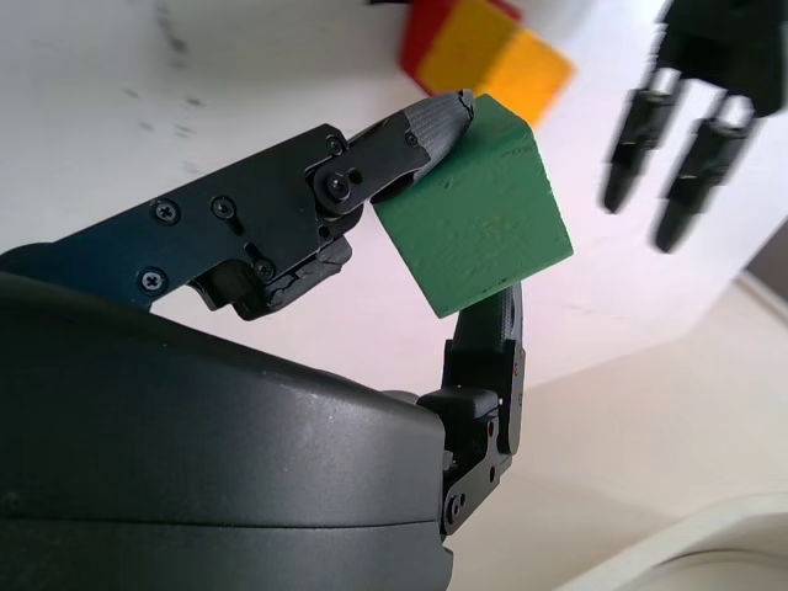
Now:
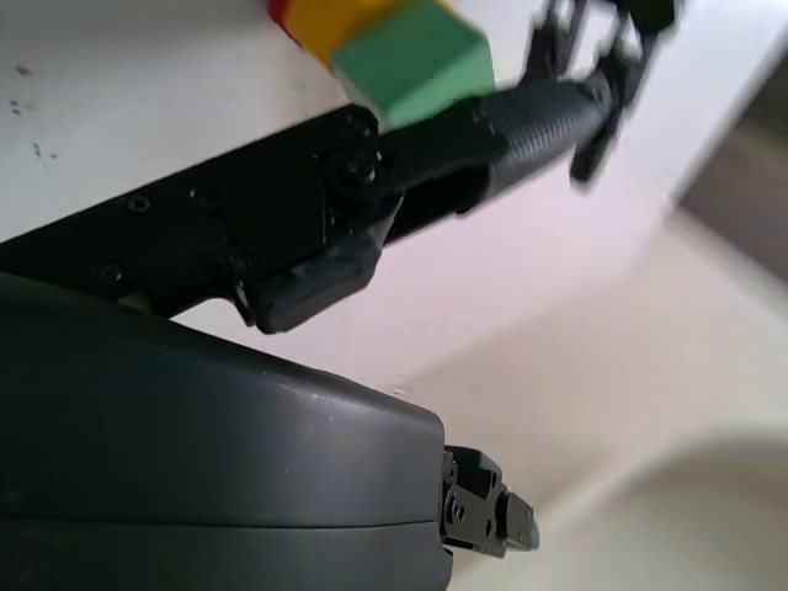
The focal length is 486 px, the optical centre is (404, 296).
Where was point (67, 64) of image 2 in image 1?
[220, 96]
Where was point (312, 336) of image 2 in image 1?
[378, 364]
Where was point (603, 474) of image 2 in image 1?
[659, 547]
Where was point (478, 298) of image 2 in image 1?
[541, 346]
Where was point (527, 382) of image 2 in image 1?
[581, 438]
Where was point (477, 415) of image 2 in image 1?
[526, 466]
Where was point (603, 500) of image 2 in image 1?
[657, 576]
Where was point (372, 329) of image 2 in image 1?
[435, 364]
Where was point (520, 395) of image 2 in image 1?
[573, 451]
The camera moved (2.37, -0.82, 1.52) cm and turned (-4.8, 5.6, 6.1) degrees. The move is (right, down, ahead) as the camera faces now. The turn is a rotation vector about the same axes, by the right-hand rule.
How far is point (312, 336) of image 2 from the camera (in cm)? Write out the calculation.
In image 1: (378, 364)
Lens distortion: small
Without the rotation = (378, 364) rotated by (4.8, -5.6, -6.1) degrees = (336, 328)
Disparity in x = 336 - 312 = 24 px
Pixels from centre = 336 - 404 = -68 px
Depth = (focal length * move right - pixels from centre * move ahead) / disparity = (486 * 2.37 - (-68) * 1.52) / 24 = (1151.82 - (-103.36)) / 24 = 1255.18 / 24 = 52.3 cm
